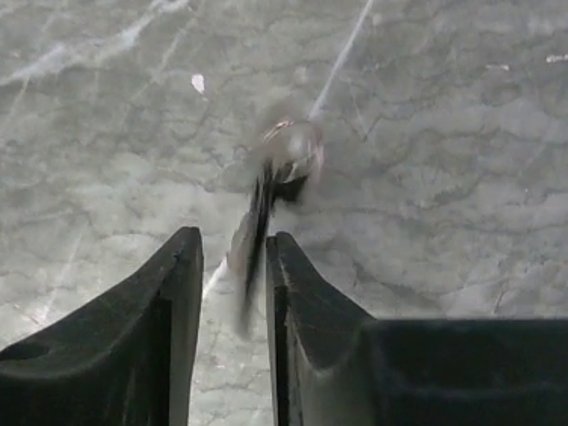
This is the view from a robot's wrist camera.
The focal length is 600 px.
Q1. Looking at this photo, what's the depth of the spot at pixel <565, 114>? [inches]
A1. 6.8 in.

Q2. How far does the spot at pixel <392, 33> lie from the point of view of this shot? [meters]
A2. 0.169 m.

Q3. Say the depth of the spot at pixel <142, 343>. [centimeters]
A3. 8.9 cm.

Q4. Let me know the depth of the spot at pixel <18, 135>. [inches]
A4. 7.0 in.

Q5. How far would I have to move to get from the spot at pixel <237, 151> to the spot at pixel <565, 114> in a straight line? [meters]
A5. 0.095 m.

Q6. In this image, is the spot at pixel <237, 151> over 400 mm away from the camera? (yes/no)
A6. No.

